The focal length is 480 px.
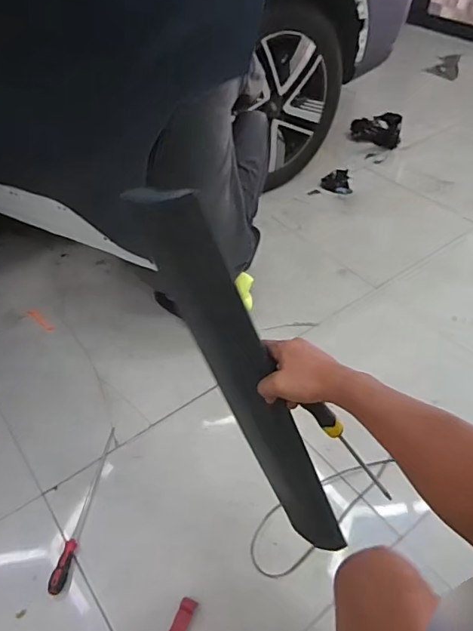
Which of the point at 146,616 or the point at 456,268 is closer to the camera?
the point at 146,616

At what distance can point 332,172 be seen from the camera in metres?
2.243

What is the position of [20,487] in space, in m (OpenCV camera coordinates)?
(-0.545, 0.433, 1.203)

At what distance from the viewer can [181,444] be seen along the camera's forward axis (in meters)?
1.213

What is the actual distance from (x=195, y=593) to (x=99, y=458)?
0.432m

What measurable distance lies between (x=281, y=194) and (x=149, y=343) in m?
1.032

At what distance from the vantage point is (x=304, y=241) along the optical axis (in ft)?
6.320

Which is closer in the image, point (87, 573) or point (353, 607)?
point (353, 607)

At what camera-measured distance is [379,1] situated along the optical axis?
6.264 ft

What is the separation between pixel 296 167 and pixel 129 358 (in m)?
1.258

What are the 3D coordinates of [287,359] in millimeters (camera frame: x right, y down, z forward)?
(60, 52, 566)

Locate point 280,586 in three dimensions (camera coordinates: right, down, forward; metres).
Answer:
(0.091, 0.564, 0.986)

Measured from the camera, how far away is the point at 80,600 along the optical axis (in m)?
1.013

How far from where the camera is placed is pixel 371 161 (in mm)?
2343

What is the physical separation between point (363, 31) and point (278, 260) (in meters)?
0.998

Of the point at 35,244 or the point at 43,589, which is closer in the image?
the point at 43,589

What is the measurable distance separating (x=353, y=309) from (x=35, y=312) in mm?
1043

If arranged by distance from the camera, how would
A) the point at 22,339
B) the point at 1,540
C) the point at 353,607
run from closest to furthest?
the point at 353,607, the point at 1,540, the point at 22,339

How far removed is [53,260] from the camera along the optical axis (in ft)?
6.037

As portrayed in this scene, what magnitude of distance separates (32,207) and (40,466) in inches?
30.90

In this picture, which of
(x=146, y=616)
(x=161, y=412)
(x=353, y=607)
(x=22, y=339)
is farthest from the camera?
(x=22, y=339)

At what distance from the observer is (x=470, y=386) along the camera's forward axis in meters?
1.397

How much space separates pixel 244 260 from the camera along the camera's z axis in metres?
1.381
